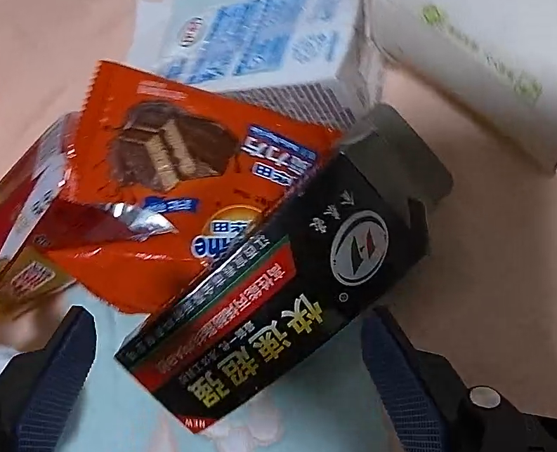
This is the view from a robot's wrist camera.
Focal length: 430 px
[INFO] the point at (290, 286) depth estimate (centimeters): 14
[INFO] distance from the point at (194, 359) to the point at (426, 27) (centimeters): 13
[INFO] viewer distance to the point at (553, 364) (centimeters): 11
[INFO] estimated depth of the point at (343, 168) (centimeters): 14
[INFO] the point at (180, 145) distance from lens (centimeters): 16
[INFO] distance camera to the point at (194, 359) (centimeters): 14
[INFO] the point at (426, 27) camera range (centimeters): 12
